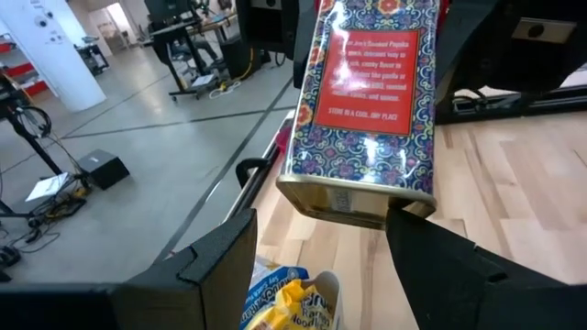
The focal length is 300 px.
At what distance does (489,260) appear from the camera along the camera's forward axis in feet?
0.22

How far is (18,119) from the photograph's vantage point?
2323 millimetres

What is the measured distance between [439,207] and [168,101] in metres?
4.62

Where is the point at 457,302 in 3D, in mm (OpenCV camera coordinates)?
(37, 31, 67)

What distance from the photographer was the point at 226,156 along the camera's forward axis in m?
2.57

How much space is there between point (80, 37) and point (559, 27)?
270.73 inches

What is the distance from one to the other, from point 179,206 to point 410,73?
2.25 meters

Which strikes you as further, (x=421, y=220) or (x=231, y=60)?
(x=231, y=60)

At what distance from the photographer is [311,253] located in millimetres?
443

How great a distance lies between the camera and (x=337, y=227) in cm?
47.0

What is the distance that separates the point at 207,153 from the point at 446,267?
2776 millimetres

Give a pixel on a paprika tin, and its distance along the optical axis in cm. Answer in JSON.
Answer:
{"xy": [362, 110], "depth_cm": 8.8}

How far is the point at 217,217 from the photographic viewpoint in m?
1.92

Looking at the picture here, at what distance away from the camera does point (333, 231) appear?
0.47 metres

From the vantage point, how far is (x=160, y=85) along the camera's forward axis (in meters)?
5.13

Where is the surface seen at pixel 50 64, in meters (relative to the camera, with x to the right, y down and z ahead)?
(-3.648, -1.537, 4.373)

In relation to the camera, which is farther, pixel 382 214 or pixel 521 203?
pixel 521 203

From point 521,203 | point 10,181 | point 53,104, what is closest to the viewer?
point 521,203
